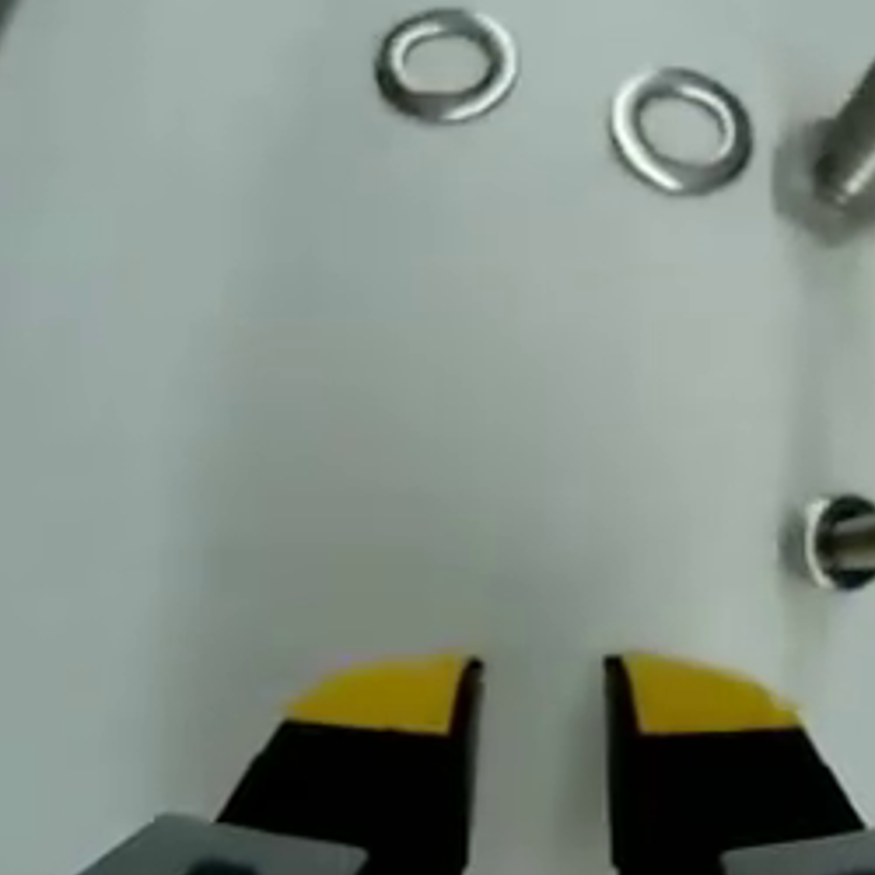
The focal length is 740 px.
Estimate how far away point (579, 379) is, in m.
0.154
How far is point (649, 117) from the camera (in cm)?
17.5
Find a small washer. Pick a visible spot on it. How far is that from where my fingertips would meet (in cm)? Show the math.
Where the fingertips would meet: pixel (537, 674), depth ≈ 12.5 cm
Small washer: pixel (463, 106), depth ≈ 17.4 cm
Forward = object depth − fingertip depth = 17.4 − 12.5 = 4.9 cm
Right of the fingertips ≈ -1.7 cm
Down from the fingertips ≈ -11.7 cm
Distance = √(forward² + right² + down²) = √(4.9² + (-1.7)² + (-11.7)²) = 12.8 cm
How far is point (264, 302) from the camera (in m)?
0.157
